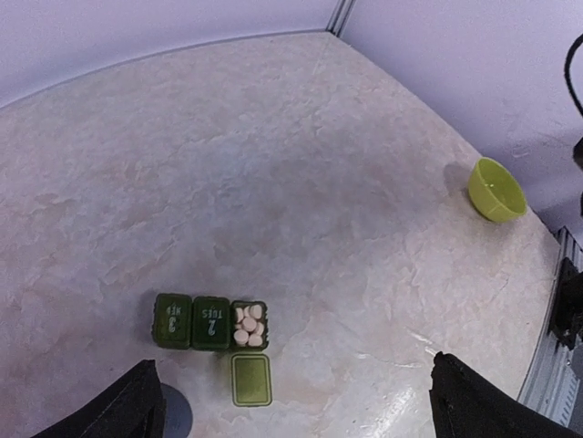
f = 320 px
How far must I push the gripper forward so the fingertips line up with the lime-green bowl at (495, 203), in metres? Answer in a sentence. Projected onto the approach axis, the distance from the fingertips to the lime-green bowl at (495, 203) comes to 0.305 m.
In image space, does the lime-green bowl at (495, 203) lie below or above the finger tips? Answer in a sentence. In the frame, the lime-green bowl at (495, 203) is above the finger tips.
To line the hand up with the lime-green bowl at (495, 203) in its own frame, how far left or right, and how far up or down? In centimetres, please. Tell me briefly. Move the gripper 29.0 cm right and 6.7 cm down.
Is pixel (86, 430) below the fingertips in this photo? Yes.
